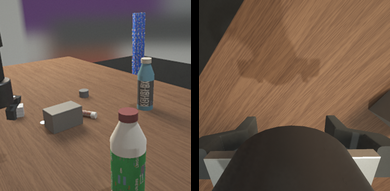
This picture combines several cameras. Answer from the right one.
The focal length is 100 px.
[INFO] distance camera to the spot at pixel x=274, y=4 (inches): 5.9
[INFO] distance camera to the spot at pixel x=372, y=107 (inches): 8.1
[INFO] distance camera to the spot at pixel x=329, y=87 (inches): 7.6
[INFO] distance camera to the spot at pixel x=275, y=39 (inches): 6.5
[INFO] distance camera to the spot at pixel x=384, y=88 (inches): 7.8
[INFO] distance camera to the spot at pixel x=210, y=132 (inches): 8.4
